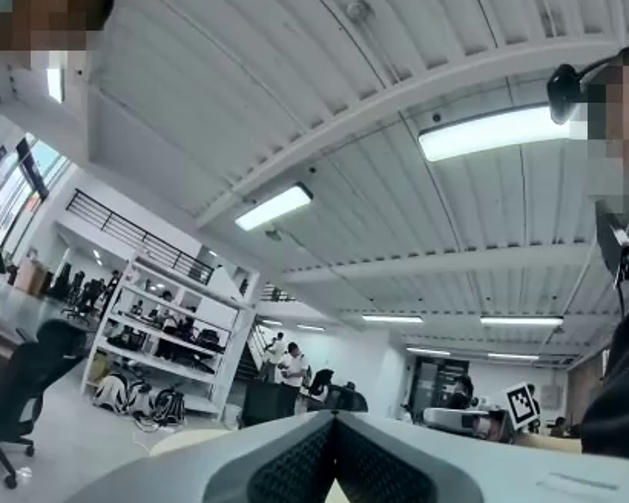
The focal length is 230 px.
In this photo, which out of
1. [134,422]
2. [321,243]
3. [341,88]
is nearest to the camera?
[341,88]

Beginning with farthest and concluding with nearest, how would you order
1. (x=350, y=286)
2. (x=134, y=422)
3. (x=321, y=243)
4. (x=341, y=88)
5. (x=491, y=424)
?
(x=350, y=286) > (x=321, y=243) > (x=134, y=422) > (x=341, y=88) > (x=491, y=424)

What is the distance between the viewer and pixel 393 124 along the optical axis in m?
1.571

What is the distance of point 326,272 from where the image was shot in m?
3.867

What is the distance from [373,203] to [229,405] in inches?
141.23

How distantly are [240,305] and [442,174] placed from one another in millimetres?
3401

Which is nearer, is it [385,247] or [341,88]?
[341,88]

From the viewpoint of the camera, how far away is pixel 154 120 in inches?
81.69

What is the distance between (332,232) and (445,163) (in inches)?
65.55

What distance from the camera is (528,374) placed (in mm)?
3210

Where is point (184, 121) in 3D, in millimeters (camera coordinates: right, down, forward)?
(-1257, -1300, 2045)

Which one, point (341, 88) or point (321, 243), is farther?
point (321, 243)

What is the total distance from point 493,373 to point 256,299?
5156 millimetres

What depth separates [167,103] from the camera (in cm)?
187.4

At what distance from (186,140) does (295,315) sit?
4325mm

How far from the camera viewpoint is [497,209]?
177.0 centimetres

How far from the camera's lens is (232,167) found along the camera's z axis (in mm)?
2484

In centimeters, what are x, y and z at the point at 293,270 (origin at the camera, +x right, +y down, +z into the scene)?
(-40.4, 36.5, 447.8)

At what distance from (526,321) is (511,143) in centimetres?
275.7

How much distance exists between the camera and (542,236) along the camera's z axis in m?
1.724

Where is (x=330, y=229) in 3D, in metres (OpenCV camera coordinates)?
(0.205, -0.290, 2.999)

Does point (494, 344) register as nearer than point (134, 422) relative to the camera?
No

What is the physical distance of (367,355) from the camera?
4695 mm
